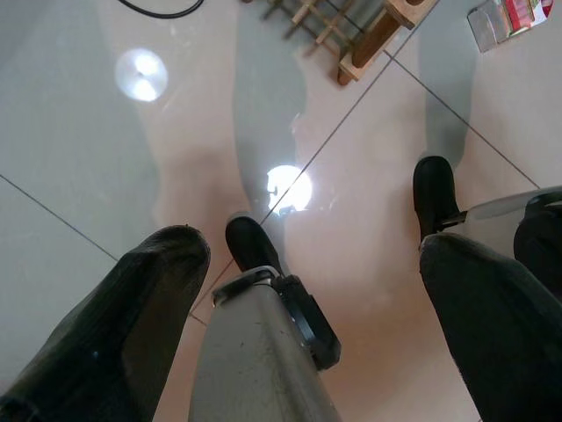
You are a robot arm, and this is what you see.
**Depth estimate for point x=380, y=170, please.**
I'd say 644 mm.

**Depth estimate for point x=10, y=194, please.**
I'd say 615 mm.

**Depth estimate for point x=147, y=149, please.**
I'd say 613 mm.

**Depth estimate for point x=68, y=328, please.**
I'd say 60 mm.

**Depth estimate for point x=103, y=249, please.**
I'd say 634 mm.

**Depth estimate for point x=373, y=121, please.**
I'd say 631 mm.

